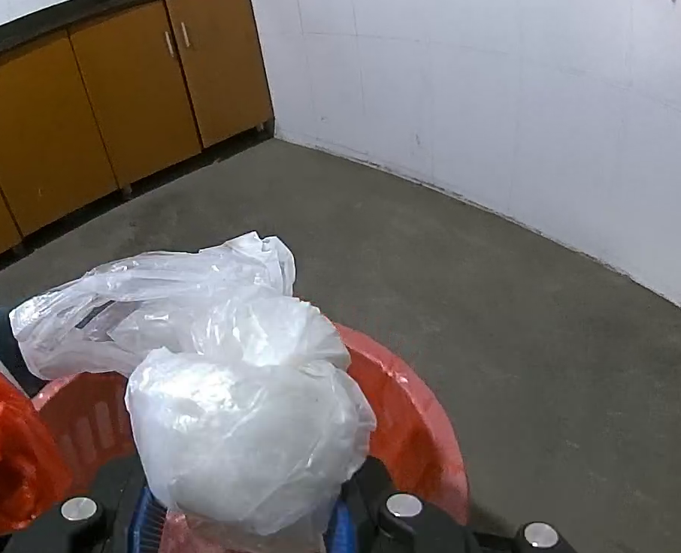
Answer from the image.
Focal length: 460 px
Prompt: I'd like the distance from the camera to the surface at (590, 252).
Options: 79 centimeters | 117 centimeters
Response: 117 centimeters

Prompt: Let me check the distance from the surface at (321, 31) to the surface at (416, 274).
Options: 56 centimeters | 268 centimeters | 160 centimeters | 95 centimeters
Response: 95 centimeters

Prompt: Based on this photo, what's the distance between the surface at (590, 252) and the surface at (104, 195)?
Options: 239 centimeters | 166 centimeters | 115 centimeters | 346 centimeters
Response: 166 centimeters

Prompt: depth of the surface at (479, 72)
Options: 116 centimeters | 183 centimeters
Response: 116 centimeters

